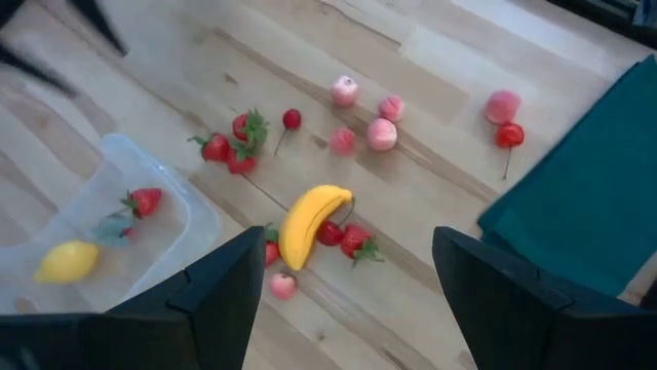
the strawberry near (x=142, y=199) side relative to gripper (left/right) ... Left
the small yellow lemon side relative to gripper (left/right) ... Left
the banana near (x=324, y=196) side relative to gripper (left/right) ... Left
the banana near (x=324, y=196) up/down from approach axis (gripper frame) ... 0.074 m down
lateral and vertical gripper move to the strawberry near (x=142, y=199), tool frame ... 0.223 m to the left, then 0.094 m down
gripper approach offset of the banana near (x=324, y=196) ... 0.214 m
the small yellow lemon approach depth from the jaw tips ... 0.209 m
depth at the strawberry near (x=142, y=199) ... 0.378 m
